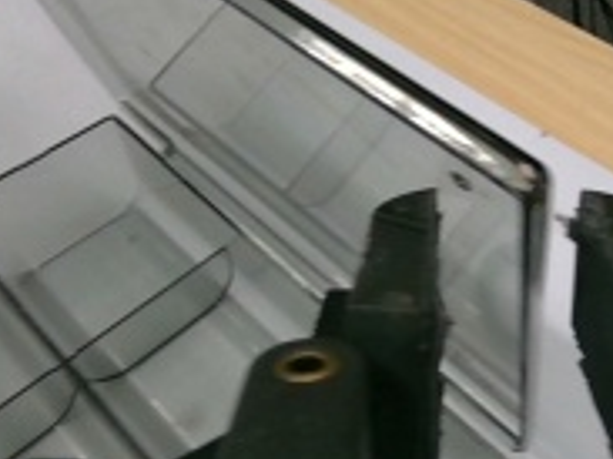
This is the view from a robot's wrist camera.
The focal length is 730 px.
How far does the spot at (611,88) lie from the point of view of this shot in cm? Round it.
Answer:
Estimated at 35 centimetres.
Okay, the spot at (72,383) versus the spot at (122,276): which one's closer to the camera?
Answer:
The spot at (72,383) is closer.
In this picture, how far from the camera is the spot at (75,330) in cm? Round it.
Answer:
27 centimetres, roughly.
The spot at (48,48) is less than 20 centimetres from camera, true? (yes/no)
Answer:
No
How far does the camera sit from the spot at (5,155) in cm? Round it.
Answer:
Approximately 33 centimetres.
How far does the spot at (122,276) sit from the spot at (72,383) in cm? Round it.
Answer:
Roughly 5 centimetres.
Does the spot at (8,356) lie beyond 15 centimetres of the camera? (yes/no)
Answer:
Yes
Tell me the distance between the spot at (8,356) and the spot at (48,48). [cm] Round it.
Answer:
I'd say 17 centimetres.
